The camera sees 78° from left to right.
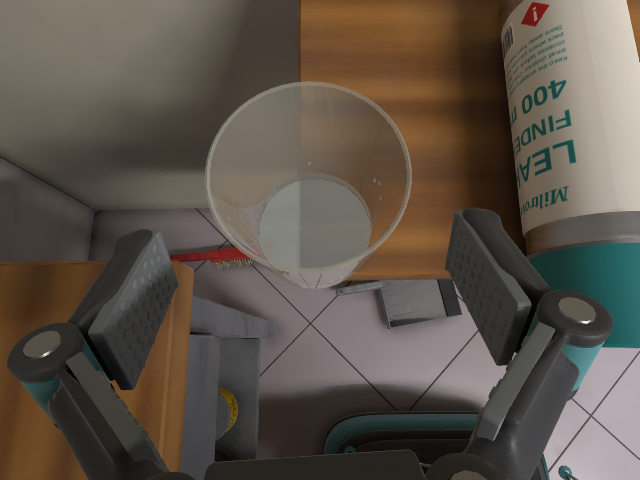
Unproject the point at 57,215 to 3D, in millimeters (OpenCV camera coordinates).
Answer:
(-693, -65, 1040)

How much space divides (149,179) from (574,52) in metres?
0.97

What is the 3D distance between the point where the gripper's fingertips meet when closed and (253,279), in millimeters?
1037

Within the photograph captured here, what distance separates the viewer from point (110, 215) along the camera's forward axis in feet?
3.96

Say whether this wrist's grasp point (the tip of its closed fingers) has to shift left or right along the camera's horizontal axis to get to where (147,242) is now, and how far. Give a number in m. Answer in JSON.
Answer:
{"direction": "left", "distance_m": 0.050}

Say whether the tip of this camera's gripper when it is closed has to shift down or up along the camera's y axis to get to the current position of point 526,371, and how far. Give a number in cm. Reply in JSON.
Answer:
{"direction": "down", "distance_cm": 2.4}

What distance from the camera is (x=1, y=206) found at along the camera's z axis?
0.86m

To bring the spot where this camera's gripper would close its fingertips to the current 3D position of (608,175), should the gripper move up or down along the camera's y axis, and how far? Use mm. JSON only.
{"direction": "up", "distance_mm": 33}

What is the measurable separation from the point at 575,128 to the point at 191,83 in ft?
1.89

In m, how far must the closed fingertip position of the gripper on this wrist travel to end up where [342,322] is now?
1.01

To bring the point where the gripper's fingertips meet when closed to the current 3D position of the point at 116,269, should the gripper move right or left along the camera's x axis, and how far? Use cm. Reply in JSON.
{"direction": "left", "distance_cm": 5.4}

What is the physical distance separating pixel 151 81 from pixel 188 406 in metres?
0.51

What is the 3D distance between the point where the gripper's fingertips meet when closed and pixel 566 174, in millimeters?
142

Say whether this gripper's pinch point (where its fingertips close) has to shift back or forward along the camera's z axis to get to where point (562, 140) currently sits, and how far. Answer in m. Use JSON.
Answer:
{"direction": "forward", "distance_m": 0.062}

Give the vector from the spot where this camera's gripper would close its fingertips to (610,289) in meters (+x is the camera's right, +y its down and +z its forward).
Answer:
(0.132, 0.019, 0.038)

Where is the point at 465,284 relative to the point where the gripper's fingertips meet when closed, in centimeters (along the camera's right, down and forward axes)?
(5.0, 1.2, -1.1)

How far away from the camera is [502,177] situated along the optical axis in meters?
0.25

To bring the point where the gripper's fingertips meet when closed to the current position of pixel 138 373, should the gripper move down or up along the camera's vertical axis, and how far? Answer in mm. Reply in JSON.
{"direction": "down", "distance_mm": 35}

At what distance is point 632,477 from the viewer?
1.00 m

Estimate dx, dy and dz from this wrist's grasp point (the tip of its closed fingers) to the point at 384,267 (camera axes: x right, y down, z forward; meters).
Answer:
(0.043, 0.014, 0.104)
